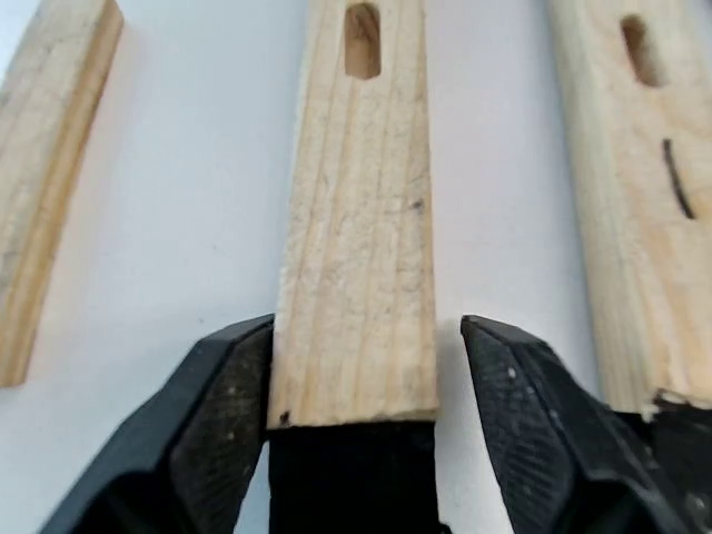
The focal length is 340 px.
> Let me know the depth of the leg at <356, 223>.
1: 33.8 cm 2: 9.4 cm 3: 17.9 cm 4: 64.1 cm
2
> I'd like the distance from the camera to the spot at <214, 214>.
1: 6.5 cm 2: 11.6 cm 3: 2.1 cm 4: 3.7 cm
2
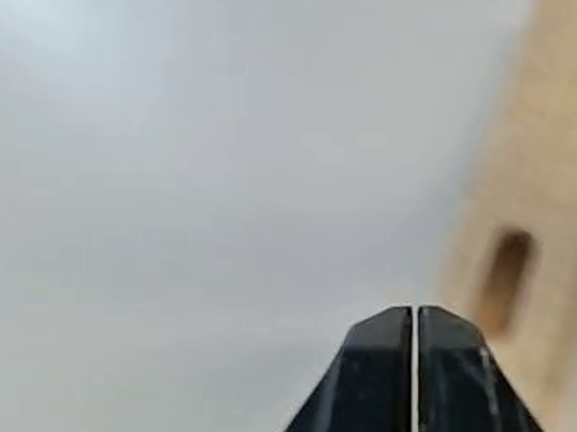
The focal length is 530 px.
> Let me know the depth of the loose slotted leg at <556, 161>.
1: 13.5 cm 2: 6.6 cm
1
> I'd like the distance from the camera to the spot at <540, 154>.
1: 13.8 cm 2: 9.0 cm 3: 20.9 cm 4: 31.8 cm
1
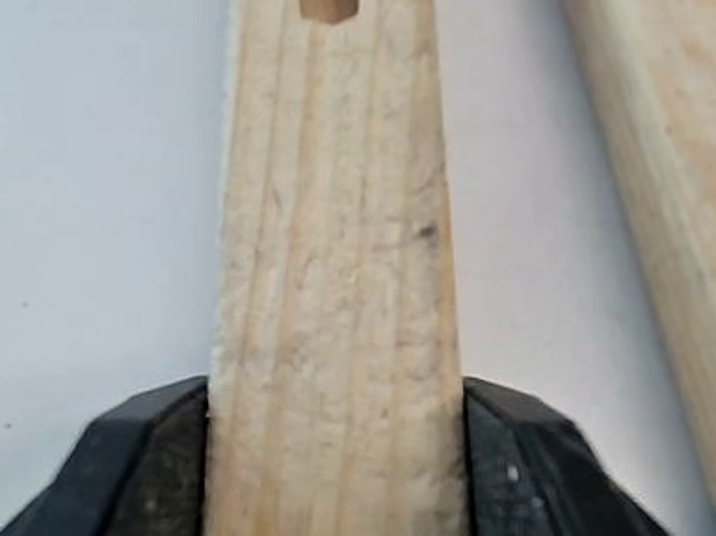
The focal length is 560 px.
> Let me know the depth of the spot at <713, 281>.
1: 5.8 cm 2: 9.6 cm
2
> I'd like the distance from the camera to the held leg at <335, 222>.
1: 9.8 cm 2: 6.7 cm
1
